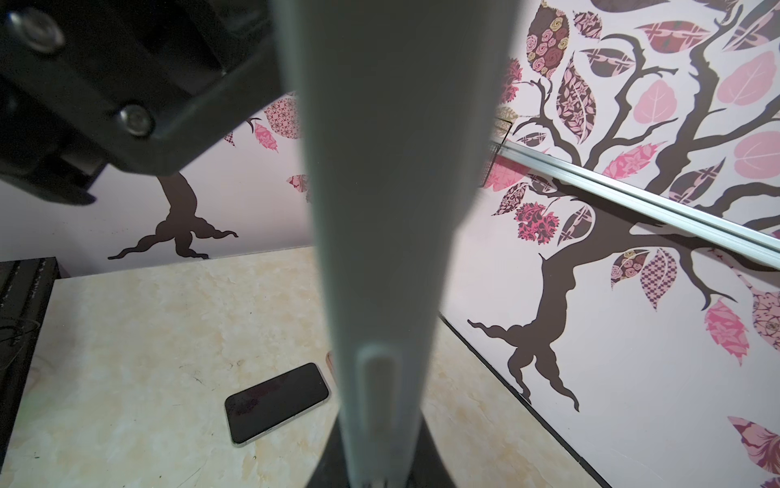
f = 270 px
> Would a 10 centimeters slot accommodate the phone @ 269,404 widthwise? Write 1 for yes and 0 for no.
1
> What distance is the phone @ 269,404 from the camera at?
Somewhere near 417 millimeters.
